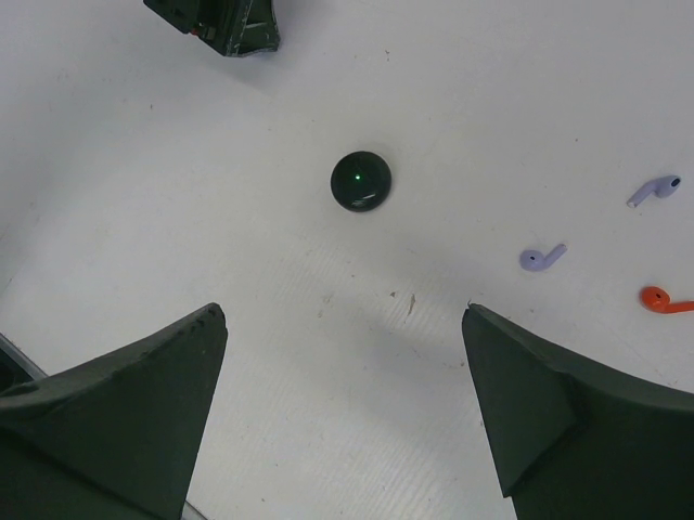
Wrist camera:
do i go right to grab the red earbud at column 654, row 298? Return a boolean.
True
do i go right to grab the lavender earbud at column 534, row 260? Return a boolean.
True
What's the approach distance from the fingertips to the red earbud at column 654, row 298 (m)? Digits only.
0.077
